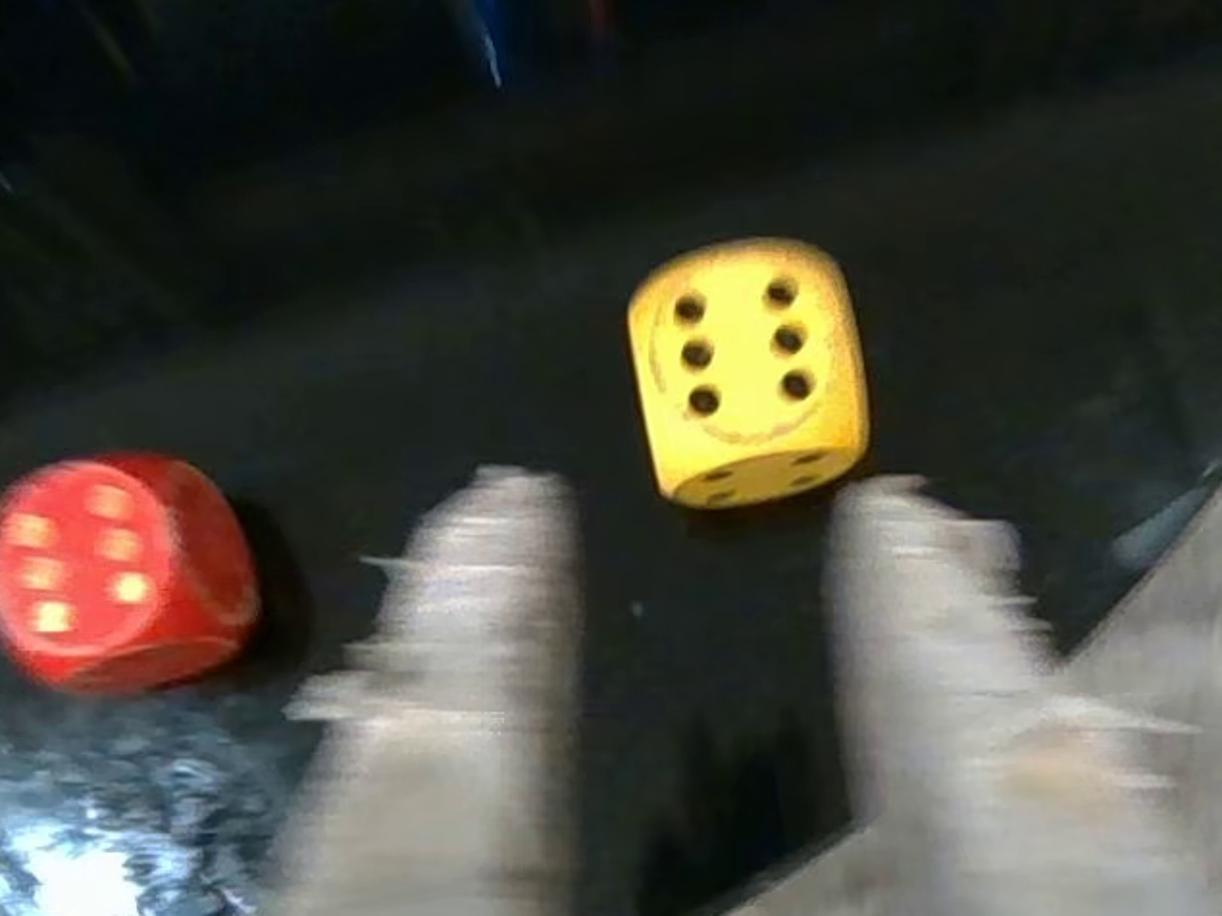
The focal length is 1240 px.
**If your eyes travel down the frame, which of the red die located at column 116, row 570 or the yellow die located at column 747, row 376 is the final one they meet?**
the red die

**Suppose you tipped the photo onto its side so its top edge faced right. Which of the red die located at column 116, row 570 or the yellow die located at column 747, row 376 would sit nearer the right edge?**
the yellow die

